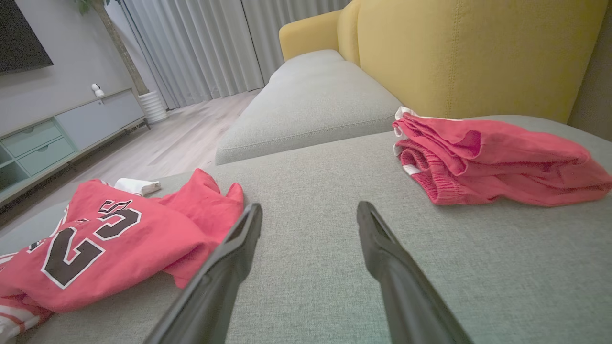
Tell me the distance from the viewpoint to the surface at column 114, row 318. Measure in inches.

7.8 inches.

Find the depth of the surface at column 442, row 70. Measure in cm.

48.8 centimetres.

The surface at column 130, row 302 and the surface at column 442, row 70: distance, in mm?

635 millimetres.

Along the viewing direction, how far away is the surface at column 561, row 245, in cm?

16.9 centimetres.

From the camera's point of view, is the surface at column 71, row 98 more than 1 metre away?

Yes.

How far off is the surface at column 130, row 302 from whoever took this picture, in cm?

20.7 centimetres.

